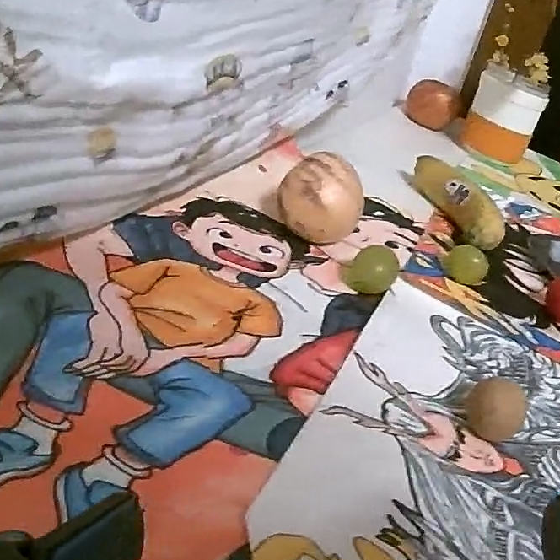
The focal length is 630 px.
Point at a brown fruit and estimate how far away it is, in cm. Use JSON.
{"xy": [429, 102], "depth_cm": 69.0}
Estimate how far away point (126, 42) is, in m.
0.210
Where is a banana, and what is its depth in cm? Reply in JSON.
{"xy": [460, 203], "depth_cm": 45.1}
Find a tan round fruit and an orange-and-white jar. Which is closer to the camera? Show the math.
Tan round fruit: at (320, 196), depth ≈ 33.5 cm
Orange-and-white jar: at (503, 117), depth ≈ 64.7 cm
Compare the depths: 33.5 < 64.7
Closer: tan round fruit
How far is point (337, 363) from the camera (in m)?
0.269
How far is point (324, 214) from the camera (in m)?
0.338
